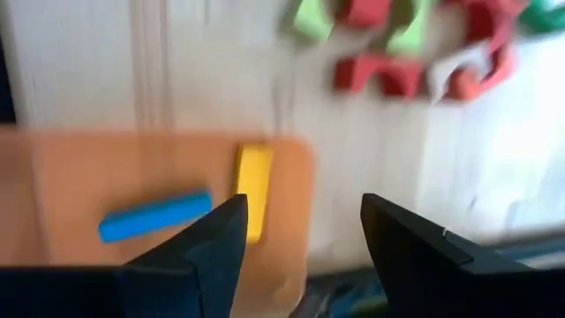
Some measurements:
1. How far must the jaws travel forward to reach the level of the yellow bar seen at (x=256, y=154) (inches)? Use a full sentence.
The remaining forward travel before the fingers are even with the yellow bar seen at (x=256, y=154) is 4.5 in.
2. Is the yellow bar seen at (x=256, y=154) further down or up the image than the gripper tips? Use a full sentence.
In the image, the yellow bar seen at (x=256, y=154) appears further up.
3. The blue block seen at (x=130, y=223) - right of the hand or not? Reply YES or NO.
NO
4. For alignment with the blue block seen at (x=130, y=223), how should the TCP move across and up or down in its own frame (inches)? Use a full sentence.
To center the blue block seen at (x=130, y=223) on the tool axis, the gripper moves 4.6 in to the left and 2.3 in down.
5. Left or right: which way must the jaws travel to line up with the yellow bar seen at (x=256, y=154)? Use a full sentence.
To bring the tool in line with the yellow bar seen at (x=256, y=154), nudge it left.
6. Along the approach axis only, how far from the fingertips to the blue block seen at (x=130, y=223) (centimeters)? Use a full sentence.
The fingertips would draw level with the blue block seen at (x=130, y=223) after a forward move of 7.7 cm.
